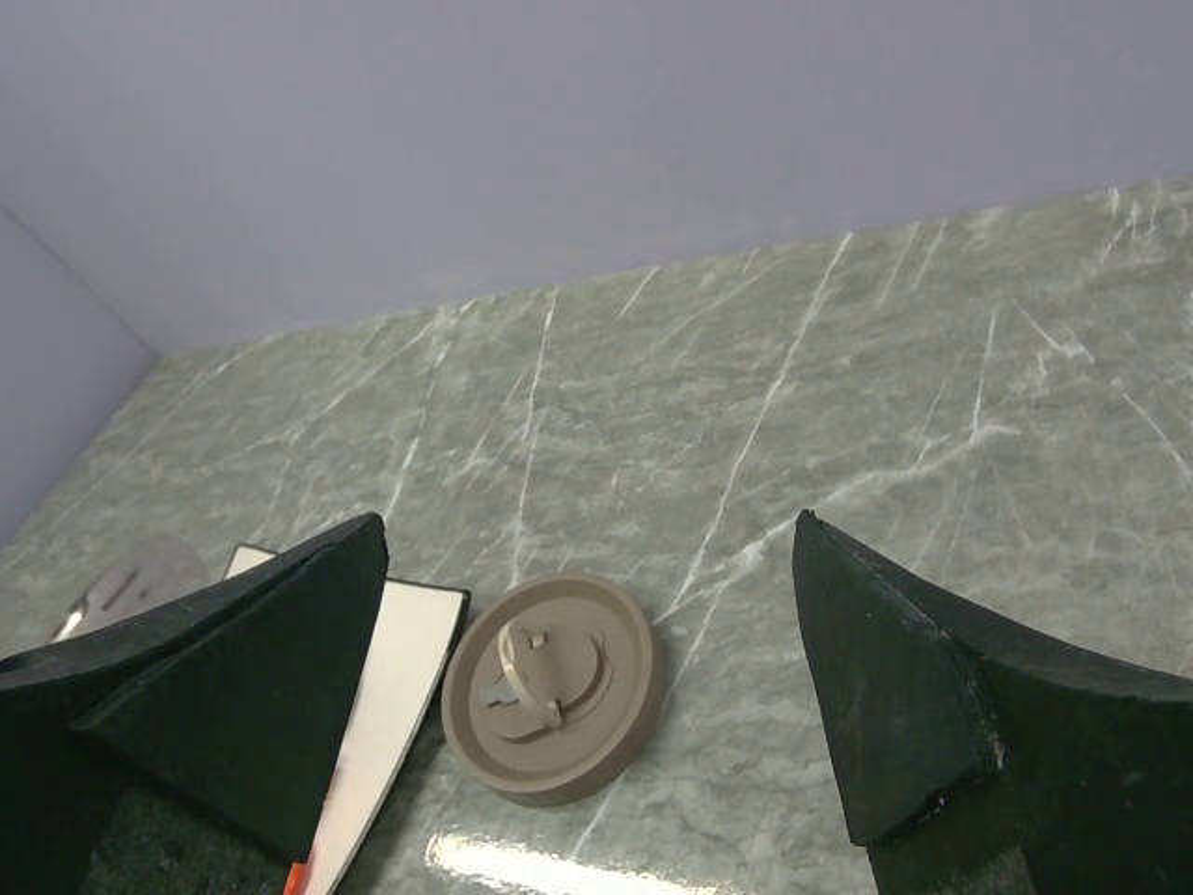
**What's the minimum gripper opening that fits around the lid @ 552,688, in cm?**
11.1

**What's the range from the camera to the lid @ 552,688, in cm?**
35.8

